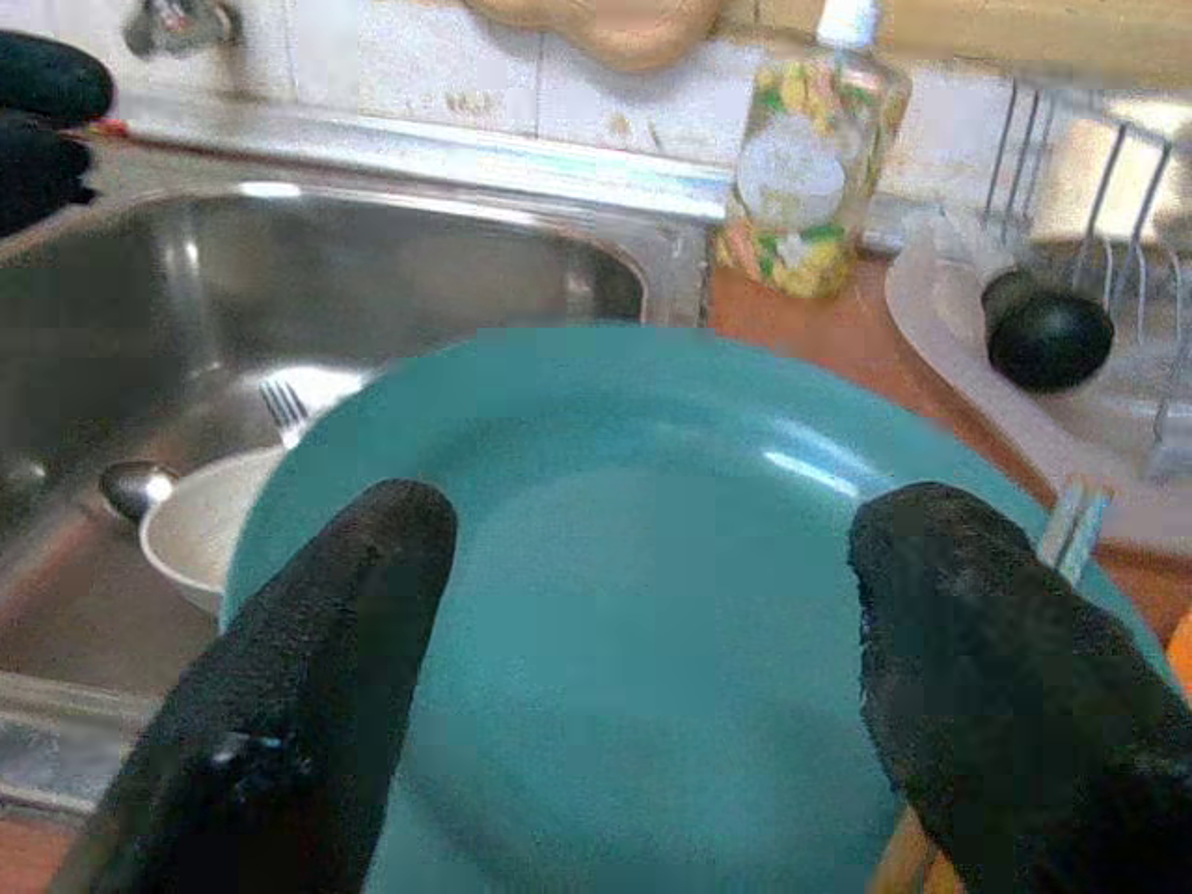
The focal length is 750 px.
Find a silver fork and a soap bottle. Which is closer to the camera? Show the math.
Silver fork: at (274, 390), depth ≈ 54.5 cm
Soap bottle: at (826, 107), depth ≈ 38.4 cm
Depths: 38.4 < 54.5
Closer: soap bottle
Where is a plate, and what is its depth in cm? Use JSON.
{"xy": [636, 721], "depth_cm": 18.1}
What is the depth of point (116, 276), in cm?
46.7
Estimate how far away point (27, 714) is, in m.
0.176
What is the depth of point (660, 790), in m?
0.166
